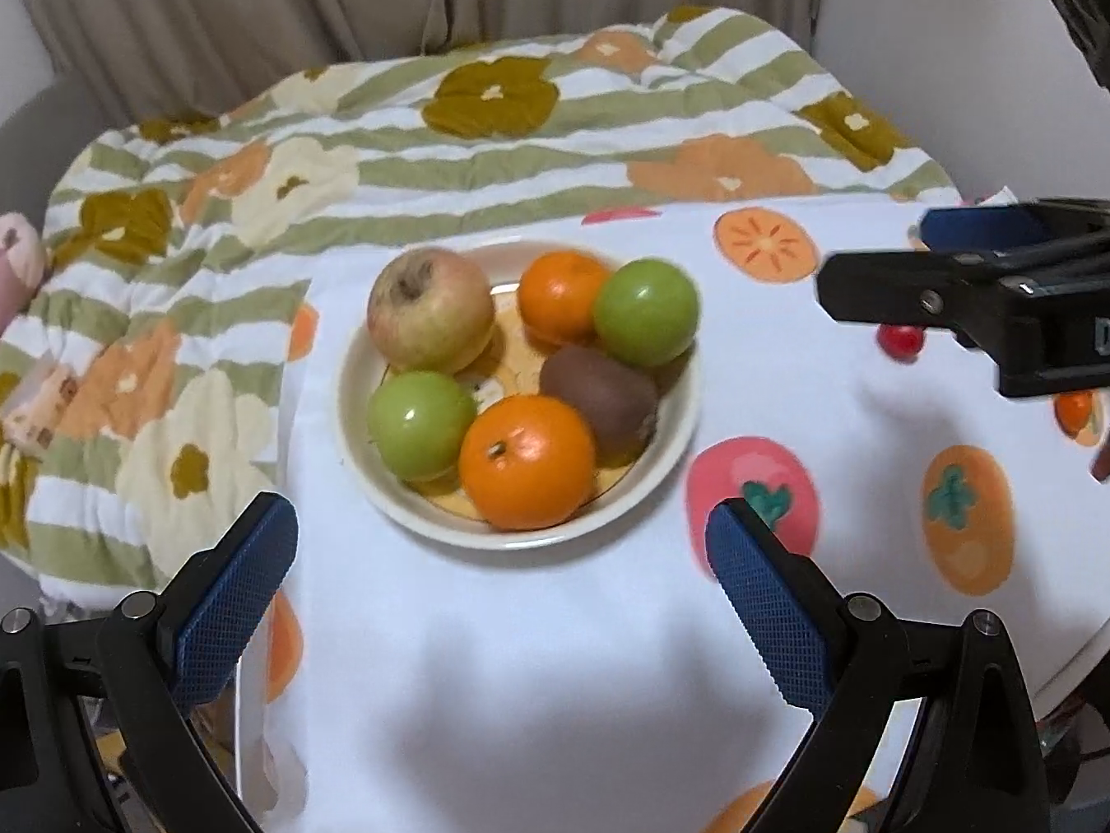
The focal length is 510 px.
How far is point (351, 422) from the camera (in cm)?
26.2
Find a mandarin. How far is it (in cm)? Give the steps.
Location: (527, 463)
Edge pixels: (458, 463), (595, 463)
Apparent span = 595 - 458 = 137 px
Real span ≈ 5.8 cm
Distance = focal length × real span / apparent span = 510 × 5.8 / 137 = 21.6 cm
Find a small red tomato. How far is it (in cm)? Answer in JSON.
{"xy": [902, 341], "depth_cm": 25.1}
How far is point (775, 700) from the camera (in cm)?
16.7
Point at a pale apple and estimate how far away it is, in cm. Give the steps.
Location: (431, 300)
Edge pixels: (368, 304), (493, 314)
Apparent span = √((493 - 368)² + (314 - 304)²) = 125 px
Real span ≈ 6.8 cm
Distance = focal length × real span / apparent span = 510 × 6.8 / 125 = 27.7 cm
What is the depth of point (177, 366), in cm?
61.3
